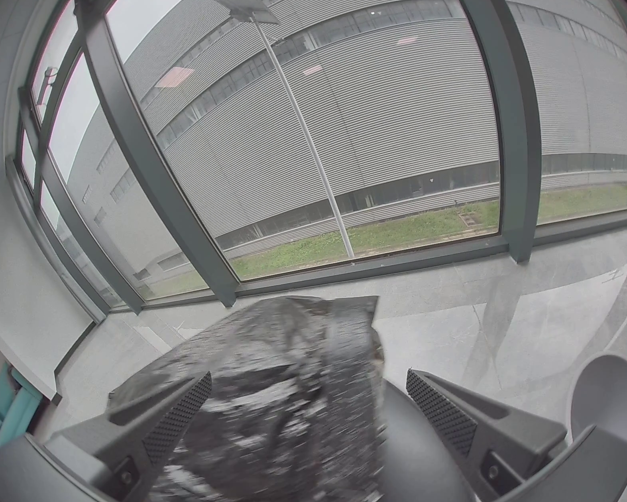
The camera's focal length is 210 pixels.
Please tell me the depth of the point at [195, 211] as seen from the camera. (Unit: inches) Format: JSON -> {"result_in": 37.3}
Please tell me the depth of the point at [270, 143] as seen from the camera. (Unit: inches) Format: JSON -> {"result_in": 29.9}
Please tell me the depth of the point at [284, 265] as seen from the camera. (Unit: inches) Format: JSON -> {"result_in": 40.5}
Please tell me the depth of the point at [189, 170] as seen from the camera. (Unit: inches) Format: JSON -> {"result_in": 32.8}
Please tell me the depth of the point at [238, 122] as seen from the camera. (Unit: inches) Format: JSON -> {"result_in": 28.2}
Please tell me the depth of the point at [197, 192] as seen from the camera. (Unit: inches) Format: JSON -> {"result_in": 35.1}
